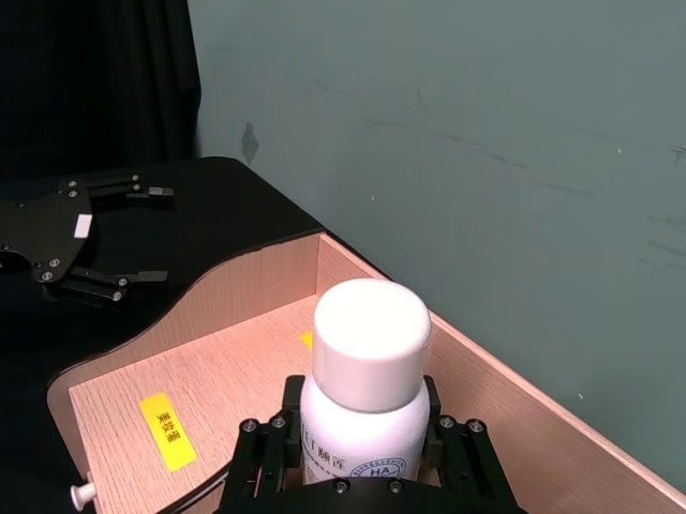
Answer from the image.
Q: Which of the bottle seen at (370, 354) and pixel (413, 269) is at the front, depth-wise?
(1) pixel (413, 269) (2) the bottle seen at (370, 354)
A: (2) the bottle seen at (370, 354)
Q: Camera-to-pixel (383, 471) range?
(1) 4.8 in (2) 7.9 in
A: (1) 4.8 in
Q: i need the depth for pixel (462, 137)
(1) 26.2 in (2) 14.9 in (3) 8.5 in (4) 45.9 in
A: (2) 14.9 in
